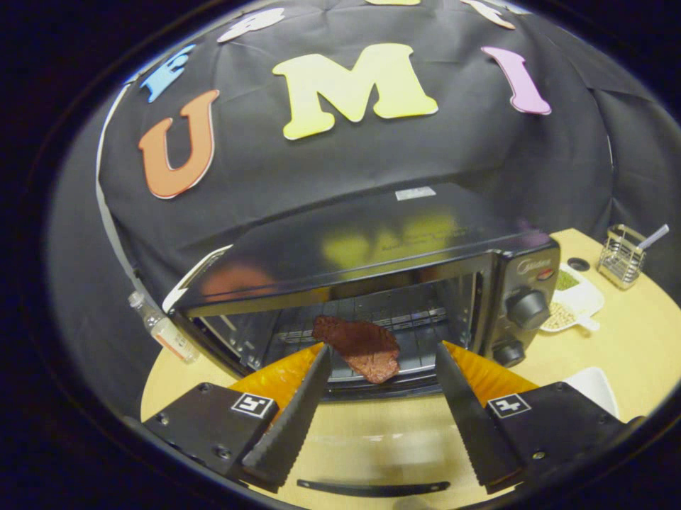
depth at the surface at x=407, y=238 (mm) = 155
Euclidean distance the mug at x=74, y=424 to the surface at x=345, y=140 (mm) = No mug in this image.
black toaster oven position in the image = x=380, y=248
